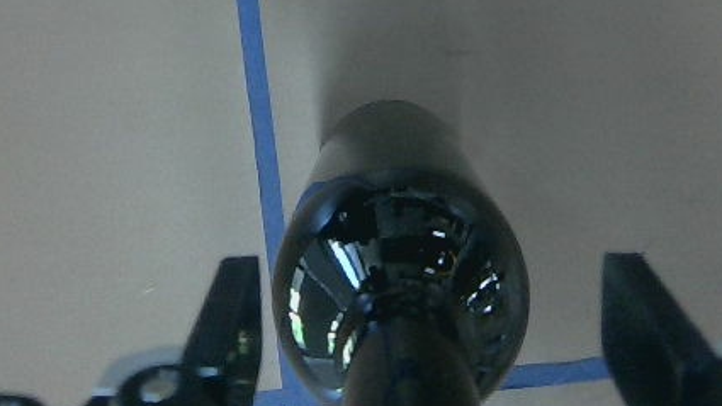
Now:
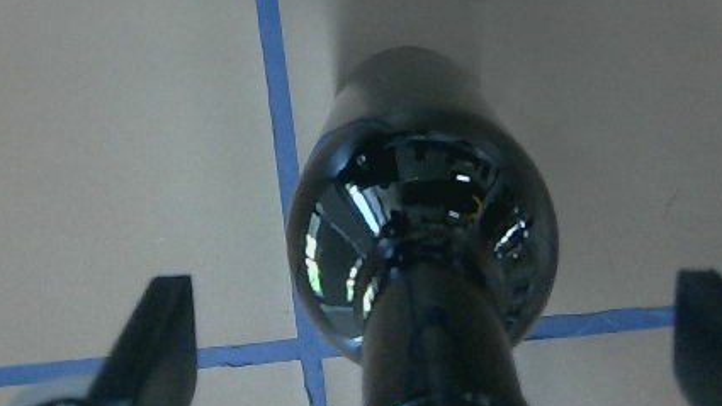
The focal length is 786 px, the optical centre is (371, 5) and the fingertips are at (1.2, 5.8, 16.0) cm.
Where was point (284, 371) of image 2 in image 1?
out of view
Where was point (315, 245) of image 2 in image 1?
[298, 299]
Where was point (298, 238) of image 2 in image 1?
[282, 291]
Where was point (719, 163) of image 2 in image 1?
[690, 213]
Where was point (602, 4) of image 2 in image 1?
[576, 58]
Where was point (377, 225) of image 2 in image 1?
[358, 280]
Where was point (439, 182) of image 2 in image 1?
[416, 238]
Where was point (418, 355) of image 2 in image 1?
[393, 405]
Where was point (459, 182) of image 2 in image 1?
[435, 238]
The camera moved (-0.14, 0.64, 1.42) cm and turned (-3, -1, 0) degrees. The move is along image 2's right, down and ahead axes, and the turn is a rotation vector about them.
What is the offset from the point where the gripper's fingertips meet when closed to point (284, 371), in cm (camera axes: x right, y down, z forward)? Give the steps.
Match in image 1: out of view, so can't triangulate
Depth ≈ 36.8 cm
Right of the camera = (x - centre x) × depth / focal length = (284 - 371) × 36.8 / 786 = -4.1 cm
Down from the camera = (y - centre y) × depth / focal length = (371 - 5) × 36.8 / 786 = 17.1 cm
From the fingertips = (right, down, depth) - fingertips = (-4.1, 17.1, 36.8) - (1.2, 5.8, 16.0) = (-5.3, 11.3, 20.8) cm
Would the fingertips close on that exact spot? no
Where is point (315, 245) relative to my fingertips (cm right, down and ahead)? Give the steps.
Match in image 1: (298, 299)
Lens distortion: small
Without the rotation = (298, 299) rotated by (3, 1, 0) degrees = (313, 253)
Parallax in y = 253 - 245 = 8 px, too small to triangulate
Depth ≈ 19.5 cm
Right of the camera = (x - centre x) × depth / focal length = (315 - 371) × 19.5 / 786 = -1.4 cm
Down from the camera = (y - centre y) × depth / focal length = (245 - 5) × 19.5 / 786 = 6.0 cm
From the fingertips = (right, down, depth) - fingertips = (-1.4, 6.0, 19.5) - (1.2, 5.8, 16.0) = (-2.6, 0.2, 3.5) cm
Would the fingertips close on that exact spot? no
